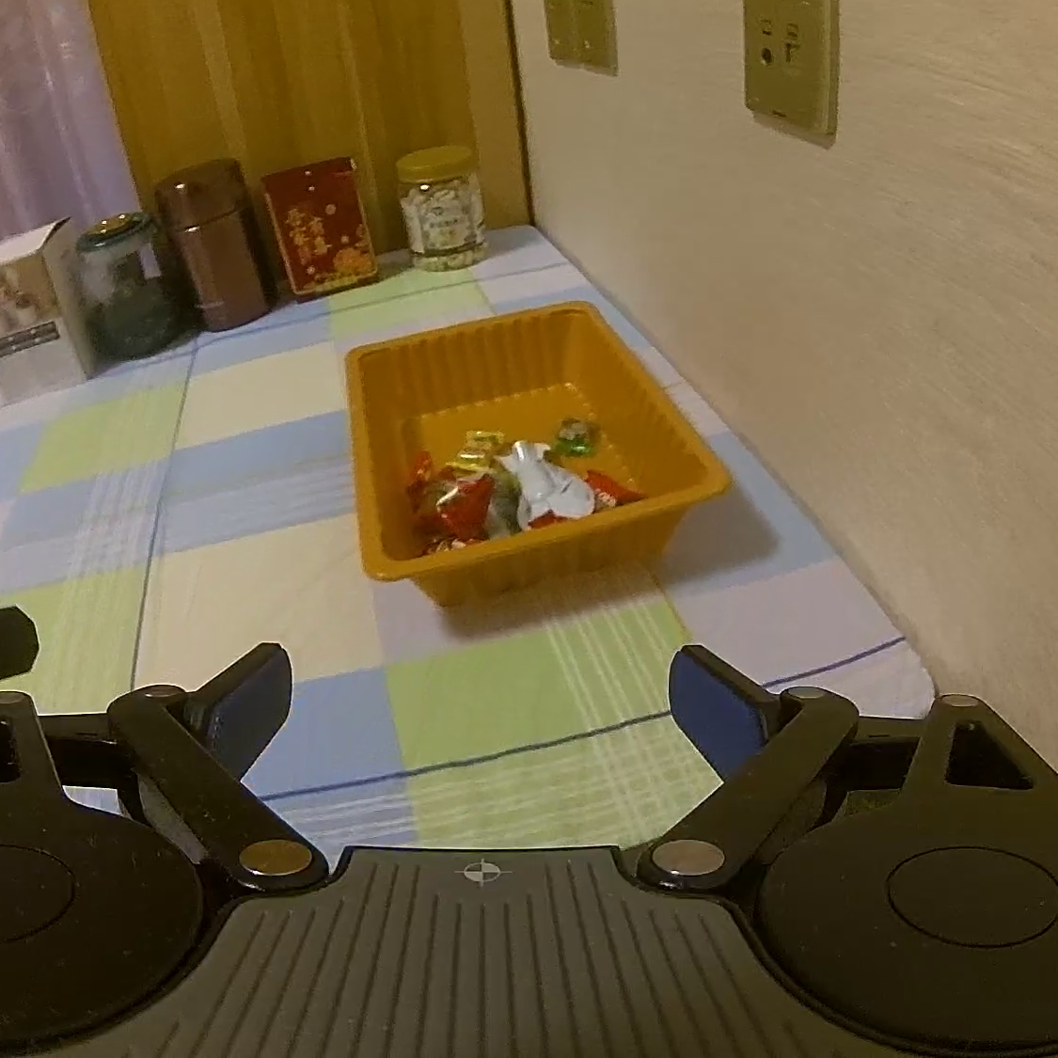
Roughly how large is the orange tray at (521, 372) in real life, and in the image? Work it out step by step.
Actual span: about 21.4 cm
Opposite edges: (355, 488), (679, 411)
Span in pixels = sqrt((679 - 355)^2 + (488 - 411)^2) = 333 px
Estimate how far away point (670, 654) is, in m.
0.382
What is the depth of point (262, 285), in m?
0.802
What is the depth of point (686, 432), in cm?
42.9
